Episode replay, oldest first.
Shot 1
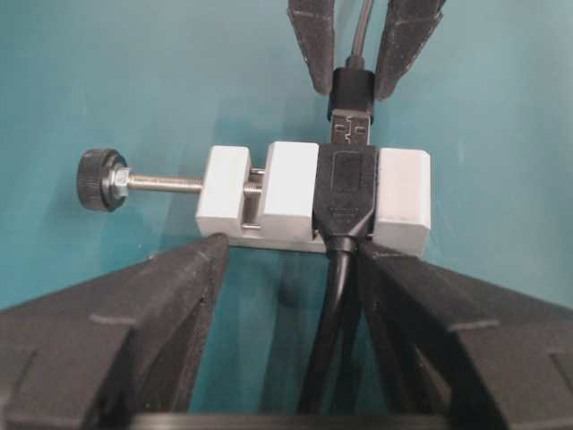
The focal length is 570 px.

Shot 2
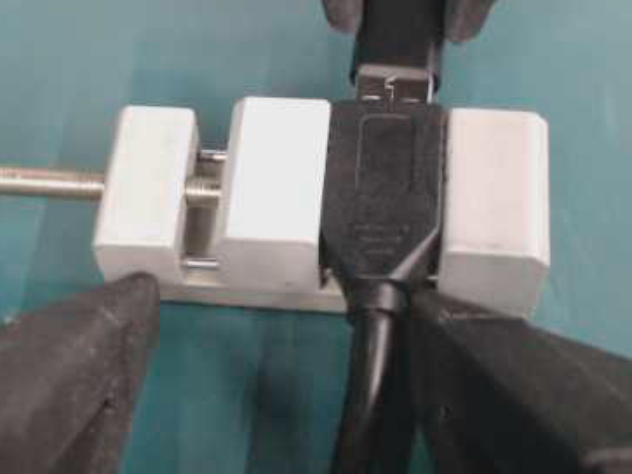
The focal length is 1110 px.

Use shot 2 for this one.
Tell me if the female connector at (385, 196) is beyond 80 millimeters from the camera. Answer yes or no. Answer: Yes
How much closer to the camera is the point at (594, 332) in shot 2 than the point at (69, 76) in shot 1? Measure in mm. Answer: 38 millimeters
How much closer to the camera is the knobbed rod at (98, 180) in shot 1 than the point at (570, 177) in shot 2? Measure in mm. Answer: 31 millimeters
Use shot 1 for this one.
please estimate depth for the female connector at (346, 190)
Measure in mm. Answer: 154 millimeters
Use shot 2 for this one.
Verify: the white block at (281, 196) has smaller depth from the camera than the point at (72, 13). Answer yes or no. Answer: Yes
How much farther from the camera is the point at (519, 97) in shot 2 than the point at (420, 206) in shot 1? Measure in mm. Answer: 25 millimeters
